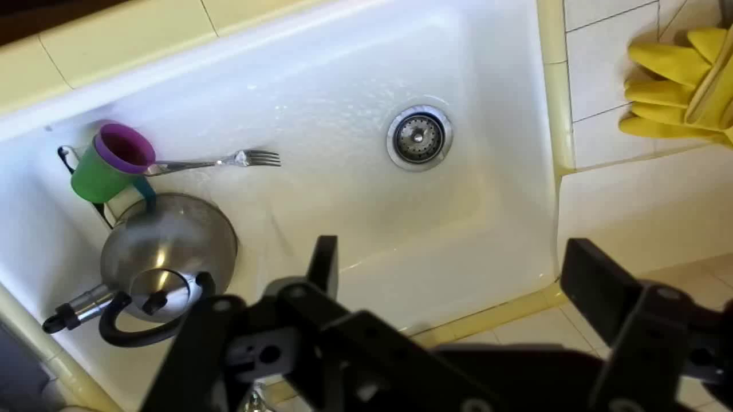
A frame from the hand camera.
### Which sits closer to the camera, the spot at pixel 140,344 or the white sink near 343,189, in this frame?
The spot at pixel 140,344

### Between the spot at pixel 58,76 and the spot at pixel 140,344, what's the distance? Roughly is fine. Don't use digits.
Thirty-one centimetres

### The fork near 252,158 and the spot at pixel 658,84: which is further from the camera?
The fork near 252,158

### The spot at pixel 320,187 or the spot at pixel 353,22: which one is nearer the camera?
The spot at pixel 353,22

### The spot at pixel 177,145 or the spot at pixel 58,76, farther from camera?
The spot at pixel 177,145

